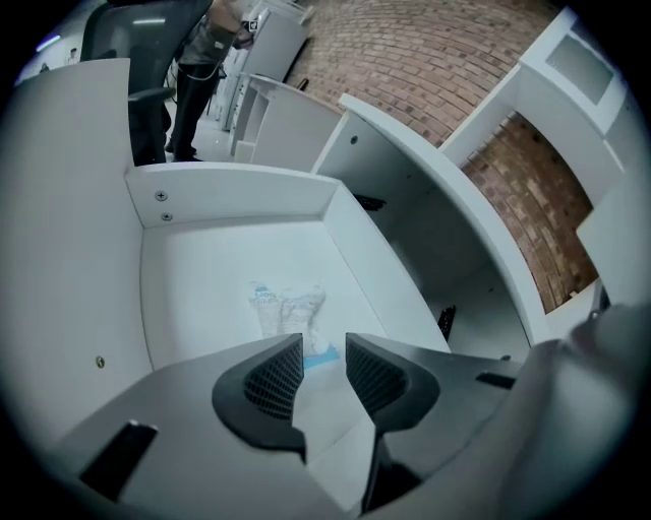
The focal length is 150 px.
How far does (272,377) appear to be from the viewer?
74 mm

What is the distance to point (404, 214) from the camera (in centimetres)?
53.5

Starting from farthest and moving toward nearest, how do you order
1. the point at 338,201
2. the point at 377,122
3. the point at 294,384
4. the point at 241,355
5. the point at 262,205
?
the point at 338,201 → the point at 262,205 → the point at 377,122 → the point at 294,384 → the point at 241,355

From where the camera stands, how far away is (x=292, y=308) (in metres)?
0.18

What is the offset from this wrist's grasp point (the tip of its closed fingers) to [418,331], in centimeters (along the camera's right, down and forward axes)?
(11.2, 4.0, 6.2)

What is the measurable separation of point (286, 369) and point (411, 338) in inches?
6.76

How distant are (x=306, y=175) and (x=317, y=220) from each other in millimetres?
94

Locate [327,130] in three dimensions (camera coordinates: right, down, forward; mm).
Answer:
(8, -689, 679)

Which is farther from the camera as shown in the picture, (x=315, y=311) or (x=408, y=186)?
(x=408, y=186)

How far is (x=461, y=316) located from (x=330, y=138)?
413mm

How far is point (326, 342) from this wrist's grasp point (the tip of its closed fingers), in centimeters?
8.0

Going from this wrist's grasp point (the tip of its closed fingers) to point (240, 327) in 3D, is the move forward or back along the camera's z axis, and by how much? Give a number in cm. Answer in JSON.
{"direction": "forward", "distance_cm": 3.4}

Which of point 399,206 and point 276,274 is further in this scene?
point 399,206

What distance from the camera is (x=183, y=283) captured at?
0.439 ft

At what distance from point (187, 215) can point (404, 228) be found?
616mm

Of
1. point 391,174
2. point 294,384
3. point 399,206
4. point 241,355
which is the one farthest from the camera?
point 399,206

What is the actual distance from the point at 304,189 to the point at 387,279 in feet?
0.60

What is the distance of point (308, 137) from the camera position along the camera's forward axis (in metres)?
0.68

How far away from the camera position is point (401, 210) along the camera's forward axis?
0.52m

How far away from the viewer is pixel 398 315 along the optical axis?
0.638 feet

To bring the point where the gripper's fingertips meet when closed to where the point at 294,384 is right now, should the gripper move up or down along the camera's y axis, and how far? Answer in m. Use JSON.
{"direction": "down", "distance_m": 0.043}

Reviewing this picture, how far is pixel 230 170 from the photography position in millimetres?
146

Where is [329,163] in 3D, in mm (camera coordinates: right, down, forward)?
(6, -160, 230)

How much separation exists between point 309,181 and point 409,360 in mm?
240

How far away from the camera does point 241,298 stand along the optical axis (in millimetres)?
161

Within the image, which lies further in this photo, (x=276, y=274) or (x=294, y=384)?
(x=276, y=274)

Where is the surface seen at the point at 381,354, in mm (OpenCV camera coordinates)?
(30, 50, 71)
